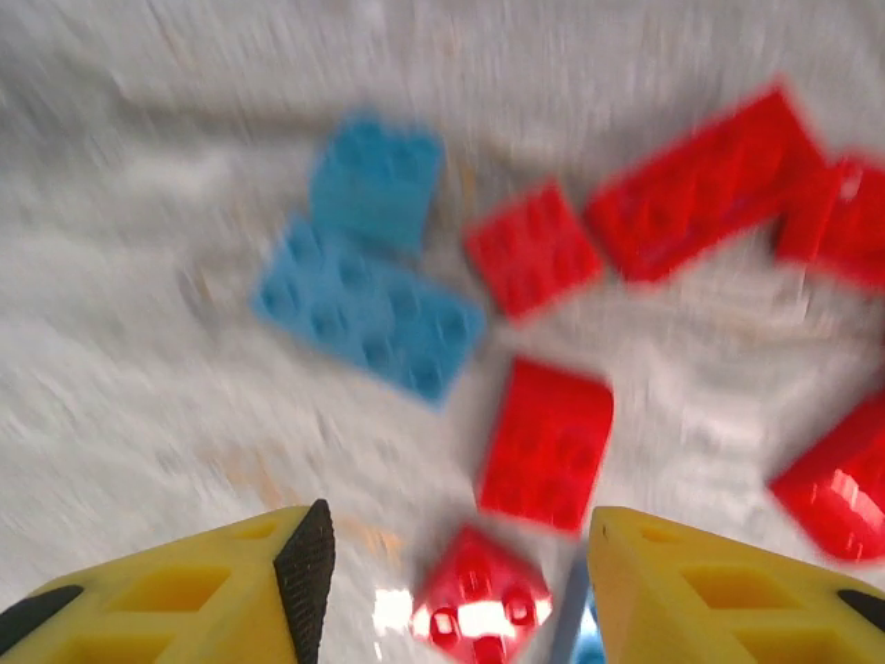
Q1. In image terms, which way, left or right, should the gripper shift to go from the blue brick at (575, 639) over to the light blue lego at (349, 303)?
A1. Left.

Q2. After a quarter turn clockwise, is the light blue lego at (349, 303) above or below the blue brick at (575, 639)?
A2. Above.

